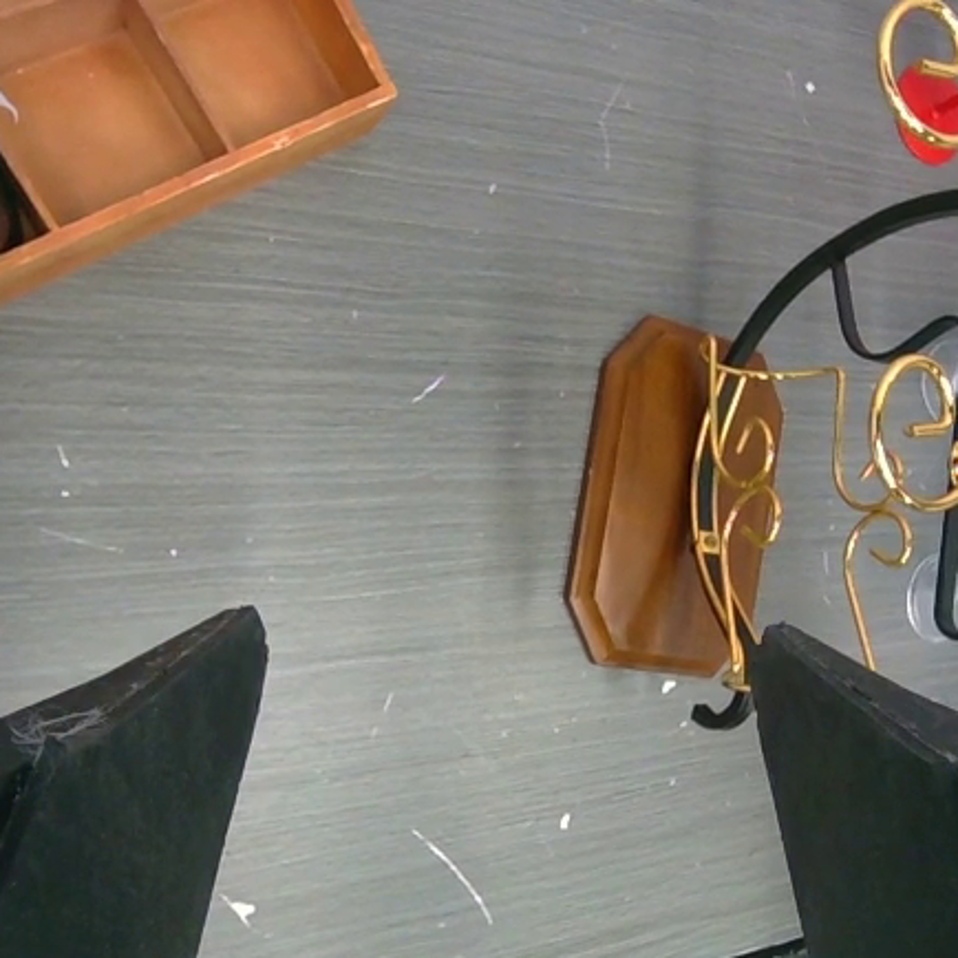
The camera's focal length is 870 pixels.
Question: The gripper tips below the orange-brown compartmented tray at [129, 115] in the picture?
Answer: yes

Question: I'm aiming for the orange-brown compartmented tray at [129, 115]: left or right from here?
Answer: left

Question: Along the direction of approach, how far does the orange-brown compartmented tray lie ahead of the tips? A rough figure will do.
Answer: 33 centimetres

